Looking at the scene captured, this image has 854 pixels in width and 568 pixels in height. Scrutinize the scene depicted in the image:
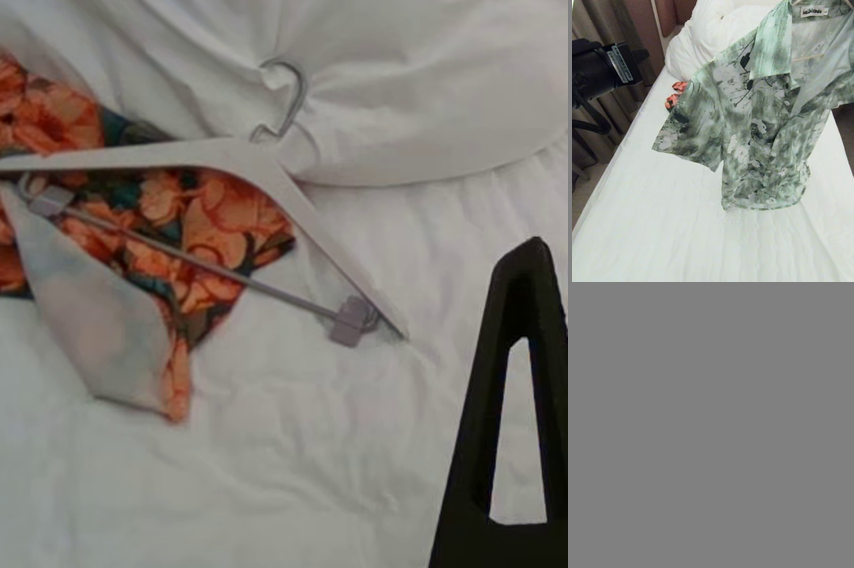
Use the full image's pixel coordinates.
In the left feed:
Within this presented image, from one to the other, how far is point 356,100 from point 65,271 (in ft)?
1.106

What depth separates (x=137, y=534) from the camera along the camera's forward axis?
0.729 meters

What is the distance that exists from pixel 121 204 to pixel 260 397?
253 mm

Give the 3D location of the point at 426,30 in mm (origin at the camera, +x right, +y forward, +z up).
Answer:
(150, 891, 266)

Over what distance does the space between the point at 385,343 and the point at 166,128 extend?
0.323m

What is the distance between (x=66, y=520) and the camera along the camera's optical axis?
2.407 ft

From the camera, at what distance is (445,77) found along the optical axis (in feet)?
2.987

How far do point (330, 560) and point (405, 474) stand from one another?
10.8 centimetres

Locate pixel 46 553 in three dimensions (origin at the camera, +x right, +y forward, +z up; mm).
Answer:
(-178, 715, -209)

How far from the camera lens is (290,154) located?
3.050ft

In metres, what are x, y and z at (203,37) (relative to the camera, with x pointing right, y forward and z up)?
(-0.076, 0.910, 0.249)

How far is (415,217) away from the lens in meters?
0.987

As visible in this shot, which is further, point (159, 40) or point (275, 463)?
point (159, 40)

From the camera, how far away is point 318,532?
736 mm

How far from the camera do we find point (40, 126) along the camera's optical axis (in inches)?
37.84

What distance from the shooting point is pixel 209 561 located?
716mm

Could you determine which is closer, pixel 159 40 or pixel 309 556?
pixel 309 556

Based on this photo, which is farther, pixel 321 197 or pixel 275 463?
pixel 321 197

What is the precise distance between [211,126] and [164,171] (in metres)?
0.067

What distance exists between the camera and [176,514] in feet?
2.429

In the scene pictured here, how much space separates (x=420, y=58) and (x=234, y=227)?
0.866 feet
